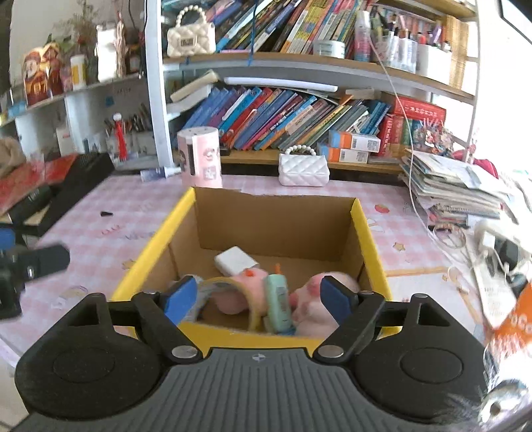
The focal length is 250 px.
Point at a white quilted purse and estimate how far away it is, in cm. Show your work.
Location: (298, 170)
Edges: (278, 165), (327, 165)
Span in the image = 327 - 278 = 49 px
Actual span: about 12.2 cm
Distance = focal length * actual span / span in the image = 250 * 12.2 / 49 = 62.2 cm
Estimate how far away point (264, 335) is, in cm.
16.1
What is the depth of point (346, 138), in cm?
62.3
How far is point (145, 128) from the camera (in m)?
0.792
